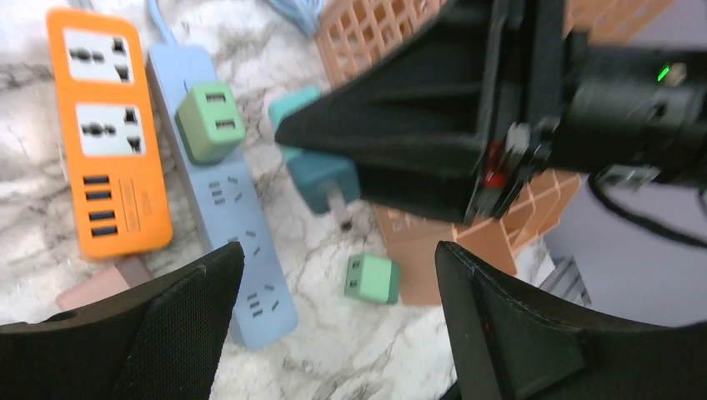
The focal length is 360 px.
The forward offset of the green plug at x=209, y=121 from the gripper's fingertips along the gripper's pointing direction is 0.099m.
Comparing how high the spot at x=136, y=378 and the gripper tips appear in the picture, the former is lower.
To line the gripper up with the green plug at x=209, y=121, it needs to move 0.081m to the left.
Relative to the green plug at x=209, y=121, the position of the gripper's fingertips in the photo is lower.
